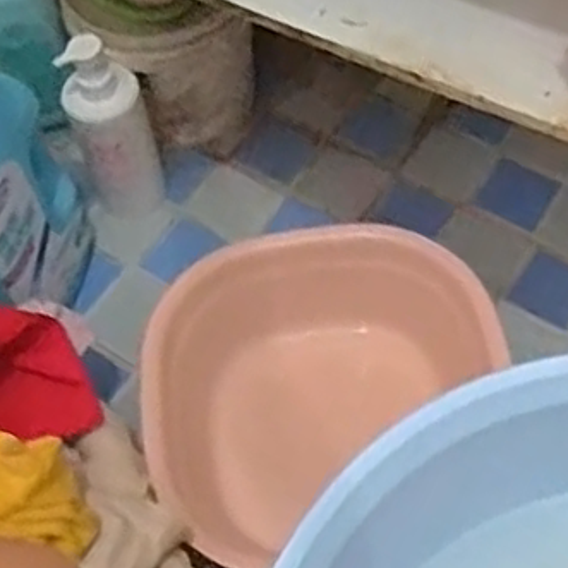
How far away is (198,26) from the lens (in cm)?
89.0

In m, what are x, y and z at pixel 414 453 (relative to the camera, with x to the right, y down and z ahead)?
(0.066, 0.085, 0.525)

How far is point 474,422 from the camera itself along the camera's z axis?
0.530 meters

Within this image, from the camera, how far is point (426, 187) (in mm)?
1007

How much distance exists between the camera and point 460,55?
0.621 m

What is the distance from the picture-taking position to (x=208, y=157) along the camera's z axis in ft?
3.407

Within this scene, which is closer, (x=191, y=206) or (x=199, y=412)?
(x=199, y=412)

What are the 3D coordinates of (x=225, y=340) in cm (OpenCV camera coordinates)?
(-4.8, 4.5, 84.7)

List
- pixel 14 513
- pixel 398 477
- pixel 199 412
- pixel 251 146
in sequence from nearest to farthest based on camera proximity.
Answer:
pixel 398 477, pixel 14 513, pixel 199 412, pixel 251 146

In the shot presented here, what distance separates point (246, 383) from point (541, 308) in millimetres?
285

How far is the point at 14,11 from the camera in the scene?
924 mm

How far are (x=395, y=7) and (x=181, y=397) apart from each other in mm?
360

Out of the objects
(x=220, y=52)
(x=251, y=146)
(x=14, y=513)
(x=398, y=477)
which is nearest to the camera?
(x=398, y=477)

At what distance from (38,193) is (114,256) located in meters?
0.136

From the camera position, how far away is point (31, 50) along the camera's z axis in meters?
0.958

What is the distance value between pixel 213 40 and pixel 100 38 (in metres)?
0.113

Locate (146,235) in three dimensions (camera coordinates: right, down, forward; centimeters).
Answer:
(-13.3, -4.8, 99.1)

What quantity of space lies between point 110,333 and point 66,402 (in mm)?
232

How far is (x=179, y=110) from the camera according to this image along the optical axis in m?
0.985

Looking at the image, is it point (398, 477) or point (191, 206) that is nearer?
point (398, 477)

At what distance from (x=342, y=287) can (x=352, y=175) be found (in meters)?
0.189

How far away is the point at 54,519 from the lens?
24.83 inches
